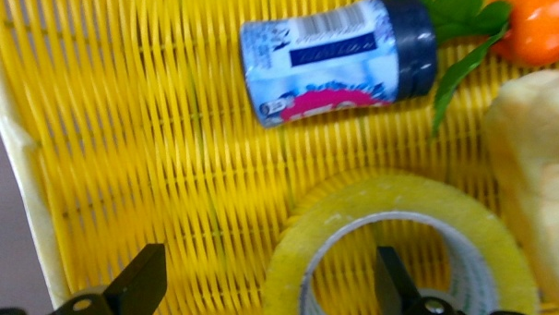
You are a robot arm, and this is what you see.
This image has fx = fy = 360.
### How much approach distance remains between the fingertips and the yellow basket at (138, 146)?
That'd be 3 cm.

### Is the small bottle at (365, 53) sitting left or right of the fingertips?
Right, no doubt.

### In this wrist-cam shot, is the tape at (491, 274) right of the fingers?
Yes.

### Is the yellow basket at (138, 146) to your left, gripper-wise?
Yes.

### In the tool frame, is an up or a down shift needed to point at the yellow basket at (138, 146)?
Move up.

